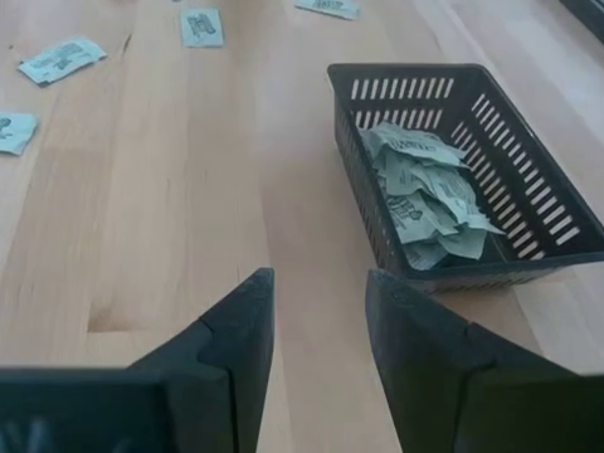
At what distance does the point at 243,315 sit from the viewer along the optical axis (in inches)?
2.95

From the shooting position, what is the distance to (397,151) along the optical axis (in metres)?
0.25

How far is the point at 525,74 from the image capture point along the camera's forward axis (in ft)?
1.27

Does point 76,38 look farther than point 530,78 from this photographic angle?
No

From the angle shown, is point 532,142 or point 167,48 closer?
point 532,142

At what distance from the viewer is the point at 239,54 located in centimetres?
34.8

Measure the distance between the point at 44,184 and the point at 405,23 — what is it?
365mm

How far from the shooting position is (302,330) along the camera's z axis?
211 millimetres

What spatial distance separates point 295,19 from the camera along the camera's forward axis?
393 millimetres

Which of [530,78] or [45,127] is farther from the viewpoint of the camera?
[530,78]

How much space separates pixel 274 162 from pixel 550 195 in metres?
0.17

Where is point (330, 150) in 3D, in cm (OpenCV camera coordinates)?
(2.0, -5.5, 29.3)

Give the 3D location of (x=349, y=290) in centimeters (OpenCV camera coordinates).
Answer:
(2.6, 3.6, 22.9)

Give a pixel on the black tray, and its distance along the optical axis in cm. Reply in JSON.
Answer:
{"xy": [535, 189], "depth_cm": 23.9}

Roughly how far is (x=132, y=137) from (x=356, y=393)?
0.707 feet

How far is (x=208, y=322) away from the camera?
0.234ft

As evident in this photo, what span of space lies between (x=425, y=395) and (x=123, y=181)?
0.23 m

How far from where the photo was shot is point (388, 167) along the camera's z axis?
245mm
